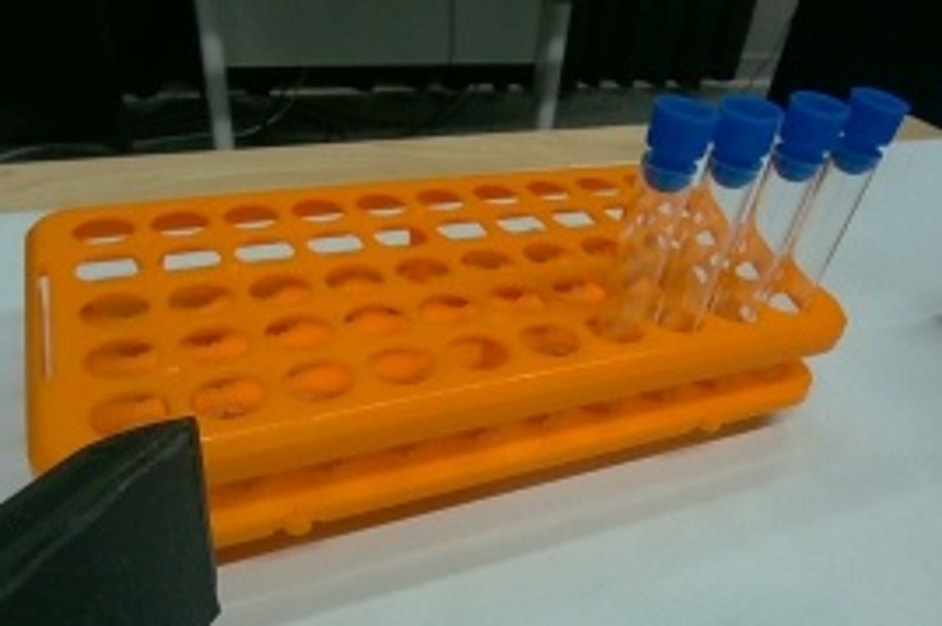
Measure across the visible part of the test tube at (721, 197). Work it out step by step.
True size ≈ 6.9 cm
Opposite edges: (677, 330), (756, 94)
Size in pixels = sqrt((756 - 677)^2 + (330 - 94)^2) = 249 px
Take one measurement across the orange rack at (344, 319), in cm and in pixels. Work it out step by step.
True size ≈ 23.9 cm
Opposite edges: (31, 387), (840, 317)
Size in pixels = sqrt((840 - 31)^2 + (387 - 317)^2) = 812 px
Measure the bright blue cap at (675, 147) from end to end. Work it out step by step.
True size ≈ 2.2 cm
Opposite edges: (665, 191), (688, 100)
Size in pixels = sqrt((688 - 665)^2 + (191 - 100)^2) = 94 px
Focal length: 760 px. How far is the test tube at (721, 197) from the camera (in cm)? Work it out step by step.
Depth = focal length * true size / size in pixels = 760 * 6.9 / 249 = 21.1 cm
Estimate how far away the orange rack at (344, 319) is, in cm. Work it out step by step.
Depth = focal length * true size / size in pixels = 760 * 23.9 / 812 = 22.4 cm
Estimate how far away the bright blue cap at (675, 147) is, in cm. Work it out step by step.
Depth = focal length * true size / size in pixels = 760 * 2.2 / 94 = 17.8 cm
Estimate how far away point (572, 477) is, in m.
0.25
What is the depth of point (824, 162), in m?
0.21
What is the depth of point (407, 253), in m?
0.25
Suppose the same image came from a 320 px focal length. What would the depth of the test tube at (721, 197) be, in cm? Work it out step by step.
Depth = focal length * true size / size in pixels = 320 * 6.9 / 249 = 8.9 cm
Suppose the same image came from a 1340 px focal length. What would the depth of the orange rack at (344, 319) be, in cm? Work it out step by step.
Depth = focal length * true size / size in pixels = 1340 * 23.9 / 812 = 39.4 cm
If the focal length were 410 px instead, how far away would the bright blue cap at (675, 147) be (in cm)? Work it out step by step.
Depth = focal length * true size / size in pixels = 410 * 2.2 / 94 = 9.6 cm
